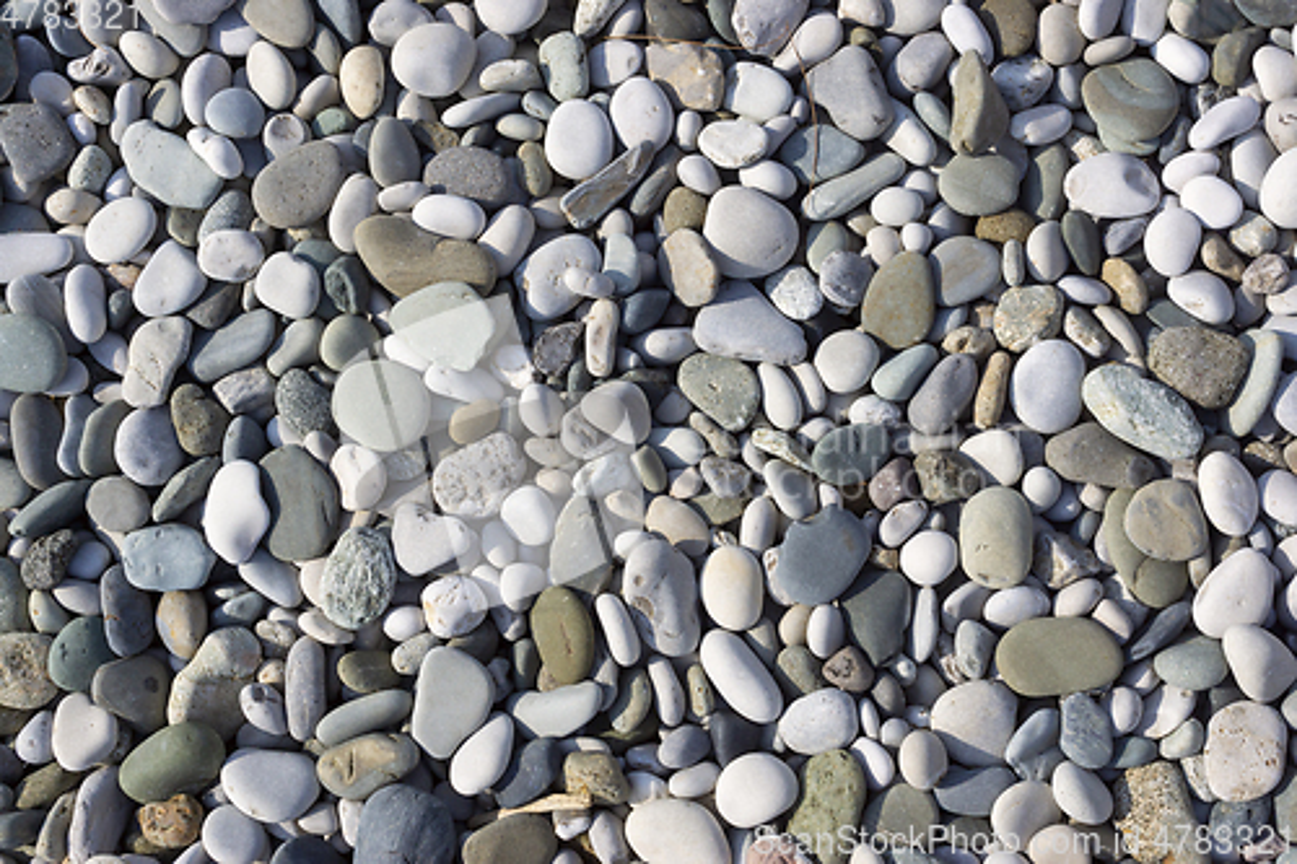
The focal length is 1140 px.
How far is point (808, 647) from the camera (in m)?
0.58
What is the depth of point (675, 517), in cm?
58.7
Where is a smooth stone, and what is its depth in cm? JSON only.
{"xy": [1057, 657], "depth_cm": 56.2}
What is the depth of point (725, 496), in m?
0.59
